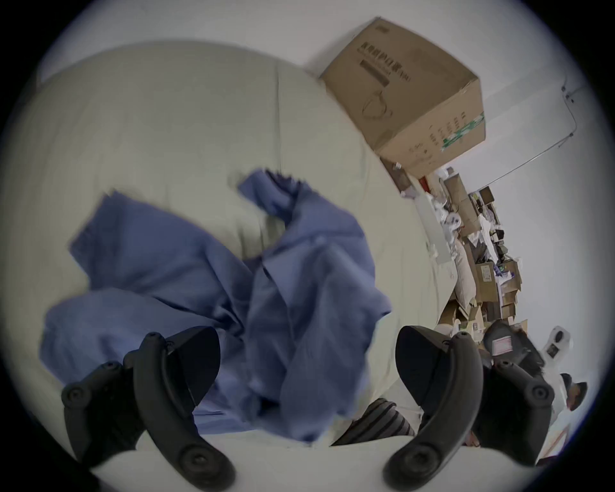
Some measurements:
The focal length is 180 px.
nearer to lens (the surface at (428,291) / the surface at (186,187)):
surface at (186,187)
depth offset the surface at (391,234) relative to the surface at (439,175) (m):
-0.764
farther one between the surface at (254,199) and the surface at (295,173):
surface at (295,173)
